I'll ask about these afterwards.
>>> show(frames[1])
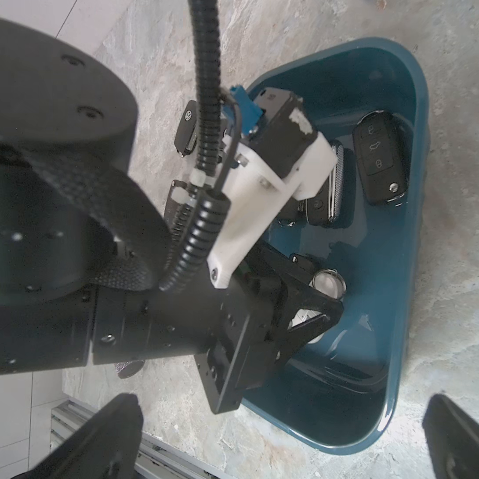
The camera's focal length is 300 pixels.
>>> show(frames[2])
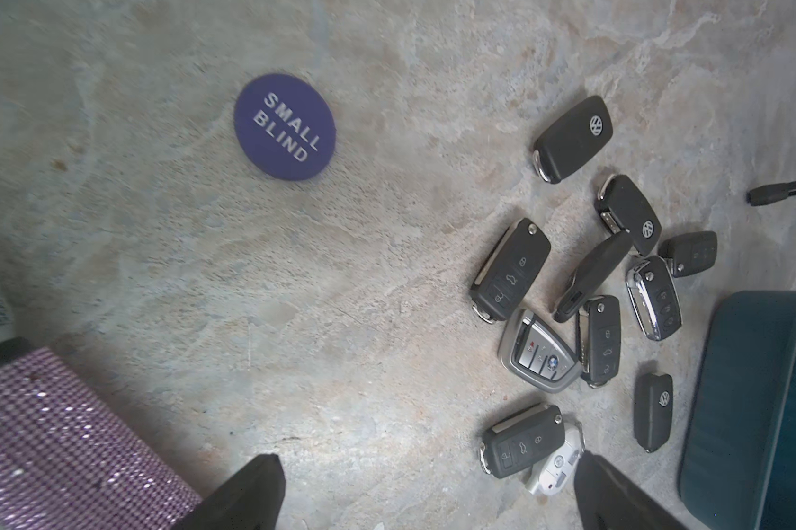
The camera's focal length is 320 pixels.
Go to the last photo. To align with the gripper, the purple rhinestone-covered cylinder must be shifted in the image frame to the right.
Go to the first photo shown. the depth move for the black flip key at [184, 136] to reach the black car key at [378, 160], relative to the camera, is closer
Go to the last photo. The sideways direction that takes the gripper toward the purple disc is left.
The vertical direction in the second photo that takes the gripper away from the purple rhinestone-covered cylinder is up.
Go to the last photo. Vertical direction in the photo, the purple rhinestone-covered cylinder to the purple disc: up.
